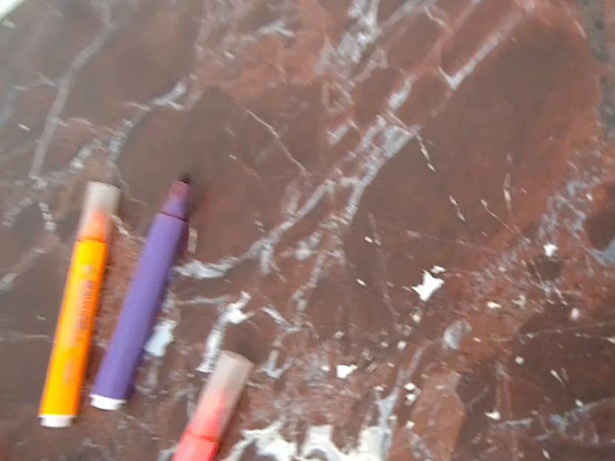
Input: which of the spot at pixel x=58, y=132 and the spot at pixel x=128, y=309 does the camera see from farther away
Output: The spot at pixel x=58, y=132
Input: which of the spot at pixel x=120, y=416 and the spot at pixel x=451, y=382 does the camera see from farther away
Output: The spot at pixel x=120, y=416
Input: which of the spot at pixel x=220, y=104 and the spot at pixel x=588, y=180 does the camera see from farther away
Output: The spot at pixel x=220, y=104
